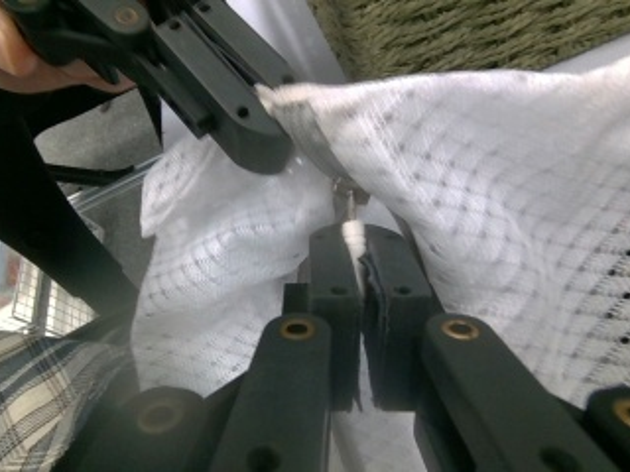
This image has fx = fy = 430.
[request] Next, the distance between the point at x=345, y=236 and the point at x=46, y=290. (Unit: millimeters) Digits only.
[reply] 1140
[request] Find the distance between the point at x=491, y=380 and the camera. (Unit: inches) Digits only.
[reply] 2.3
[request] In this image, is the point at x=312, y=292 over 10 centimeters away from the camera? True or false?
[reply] false
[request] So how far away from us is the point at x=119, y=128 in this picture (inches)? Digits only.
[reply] 61.6
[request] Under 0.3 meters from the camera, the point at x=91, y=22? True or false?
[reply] true
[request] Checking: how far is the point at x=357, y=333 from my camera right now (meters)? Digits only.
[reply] 0.080
